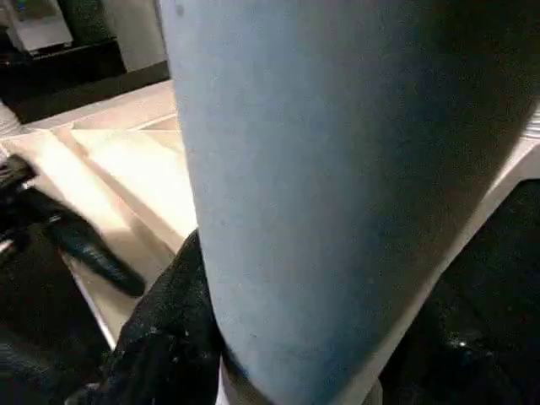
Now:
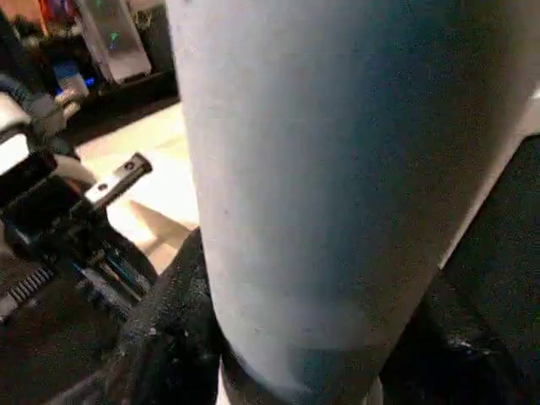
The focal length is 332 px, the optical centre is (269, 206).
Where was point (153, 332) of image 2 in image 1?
on the gripper
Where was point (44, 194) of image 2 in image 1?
out of view
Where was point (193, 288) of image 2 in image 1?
on the gripper
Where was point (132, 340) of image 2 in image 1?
on the gripper
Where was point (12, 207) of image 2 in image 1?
out of view
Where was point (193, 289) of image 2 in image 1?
on the gripper
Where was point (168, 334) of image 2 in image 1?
on the gripper
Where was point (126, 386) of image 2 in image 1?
on the gripper
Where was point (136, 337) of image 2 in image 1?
on the gripper
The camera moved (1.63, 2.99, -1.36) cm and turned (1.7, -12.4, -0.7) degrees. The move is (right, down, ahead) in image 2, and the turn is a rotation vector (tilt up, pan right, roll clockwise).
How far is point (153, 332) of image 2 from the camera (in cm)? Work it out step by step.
Same point in image 1: it moves with the camera, so can't triangulate
Depth by eye ≈ 6.8 cm
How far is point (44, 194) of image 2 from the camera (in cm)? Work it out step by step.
Same point in image 1: out of view, so can't triangulate
Depth by eye ≈ 22.3 cm
